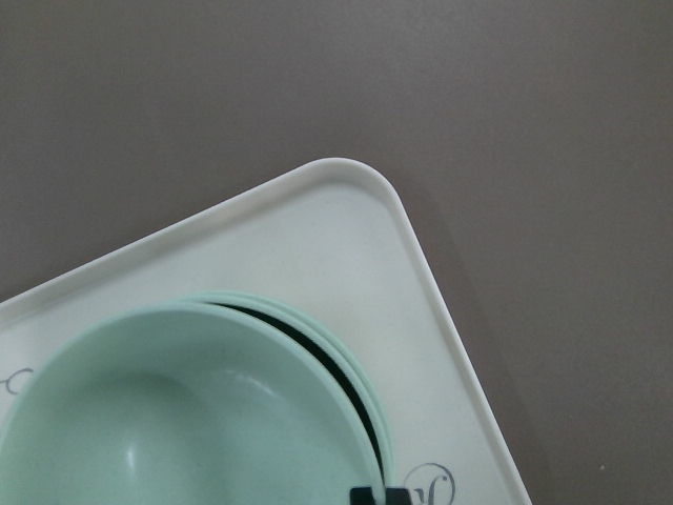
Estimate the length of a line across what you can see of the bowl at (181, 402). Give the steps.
True size: about 13.8 cm
Edge pixels: (15, 402), (350, 402)
Apparent size = 350 - 15 = 335 px
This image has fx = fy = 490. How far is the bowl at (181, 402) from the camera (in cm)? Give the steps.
Depth = focal length * true size / apparent size = 490 * 13.8 / 335 = 20.2 cm
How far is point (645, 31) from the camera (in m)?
0.230
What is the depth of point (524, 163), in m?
0.237
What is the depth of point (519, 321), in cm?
23.6
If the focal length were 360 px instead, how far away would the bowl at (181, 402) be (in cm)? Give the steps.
Depth = focal length * true size / apparent size = 360 * 13.8 / 335 = 14.8 cm
